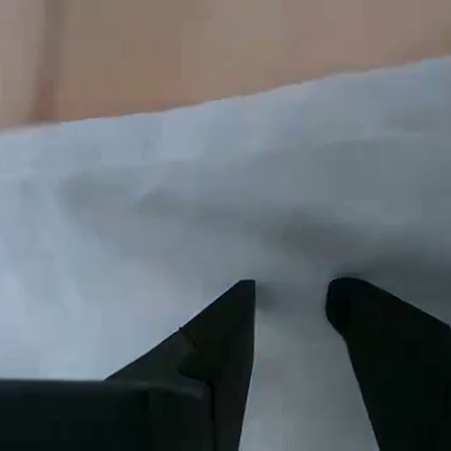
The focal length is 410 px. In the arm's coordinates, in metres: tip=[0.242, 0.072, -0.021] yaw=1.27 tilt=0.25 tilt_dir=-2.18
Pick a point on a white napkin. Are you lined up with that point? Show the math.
White napkin: at (450, 177)
Going straight down, the gripper lands at: (303, 297)
Offset right in the image ≈ 0.032 m
Offset up in the image ≈ 0.035 m
Image right, in the arm's axes = (cos(yaw), sin(yaw)) = (cos(1.27), sin(1.27)) = (0.296, 0.955)
Image up, in the arm's axes = (-sin(yaw), cos(yaw)) = (-0.955, 0.296)
Move = offset right × image right + offset up × image up = 0.032 × (0.296, 0.955) + 0.035 × (-0.955, 0.296) = (-0.024, 0.041) m
Goal = tip + move = (0.242, 0.072) + (-0.024, 0.041) = (0.218, 0.113) m
Length of the move = √((-0.024)² + 0.041²) = 0.048 m
Lined up (within 0.02 m)? 0.048 ≥ 0.02, so no
